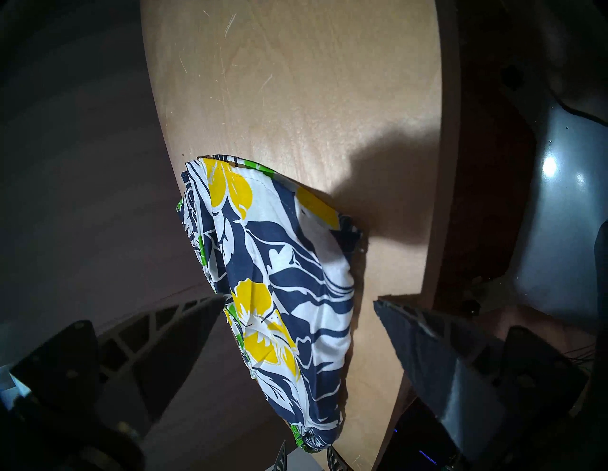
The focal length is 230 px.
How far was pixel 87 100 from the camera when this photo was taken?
0.685m

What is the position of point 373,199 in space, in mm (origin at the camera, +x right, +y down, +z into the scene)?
(32, -15, 101)

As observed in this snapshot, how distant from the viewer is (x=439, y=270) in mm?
99

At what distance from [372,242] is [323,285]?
1.81 inches

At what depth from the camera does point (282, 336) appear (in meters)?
0.271

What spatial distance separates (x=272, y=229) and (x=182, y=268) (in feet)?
3.668

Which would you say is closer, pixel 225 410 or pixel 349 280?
pixel 349 280

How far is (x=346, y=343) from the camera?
0.505 ft

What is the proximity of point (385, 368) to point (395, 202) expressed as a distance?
0.112 m

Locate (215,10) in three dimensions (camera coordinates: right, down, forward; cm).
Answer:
(-6.5, -17.1, 14.3)

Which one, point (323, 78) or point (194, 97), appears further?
point (194, 97)

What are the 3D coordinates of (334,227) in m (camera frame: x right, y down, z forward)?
(0.016, -0.003, 0.109)

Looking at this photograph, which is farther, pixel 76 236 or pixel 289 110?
pixel 76 236

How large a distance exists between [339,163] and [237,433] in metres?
2.313

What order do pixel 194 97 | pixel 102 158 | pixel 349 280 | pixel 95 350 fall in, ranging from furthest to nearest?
pixel 102 158, pixel 194 97, pixel 349 280, pixel 95 350

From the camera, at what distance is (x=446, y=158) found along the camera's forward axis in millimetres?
74

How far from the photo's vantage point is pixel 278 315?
10.17 inches

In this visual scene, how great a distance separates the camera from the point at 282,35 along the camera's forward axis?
0.342ft

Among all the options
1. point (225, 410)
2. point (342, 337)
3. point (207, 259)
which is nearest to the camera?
point (342, 337)

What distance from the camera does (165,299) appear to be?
111.8cm

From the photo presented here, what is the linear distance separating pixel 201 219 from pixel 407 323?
30.6cm

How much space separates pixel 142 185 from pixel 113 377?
1107mm

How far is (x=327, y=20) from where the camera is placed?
82 mm
